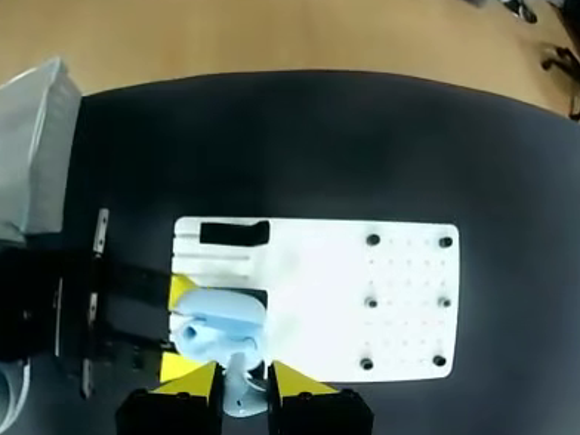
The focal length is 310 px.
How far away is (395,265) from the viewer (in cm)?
29.3

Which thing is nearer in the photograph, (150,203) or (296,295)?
(296,295)

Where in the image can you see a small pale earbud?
(237,386)

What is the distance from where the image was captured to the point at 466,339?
278 mm

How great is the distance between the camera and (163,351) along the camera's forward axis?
0.16 metres

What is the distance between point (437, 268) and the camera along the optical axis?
0.957 feet

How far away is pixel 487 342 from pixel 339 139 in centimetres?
27.6

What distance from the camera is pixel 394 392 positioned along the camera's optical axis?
271 mm

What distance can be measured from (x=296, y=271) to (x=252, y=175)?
10.8 centimetres

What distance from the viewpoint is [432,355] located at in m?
0.27

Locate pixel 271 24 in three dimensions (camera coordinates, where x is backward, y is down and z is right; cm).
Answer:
(-125.8, -90.3, -6.1)

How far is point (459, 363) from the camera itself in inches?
10.76

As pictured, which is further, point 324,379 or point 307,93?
point 307,93

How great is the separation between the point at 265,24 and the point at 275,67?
0.950ft

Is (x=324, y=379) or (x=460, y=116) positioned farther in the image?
(x=460, y=116)

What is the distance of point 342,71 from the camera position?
0.35 m

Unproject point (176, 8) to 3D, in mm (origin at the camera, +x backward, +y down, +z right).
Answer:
(-1327, -1147, -559)

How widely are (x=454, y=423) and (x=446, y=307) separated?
0.463 ft
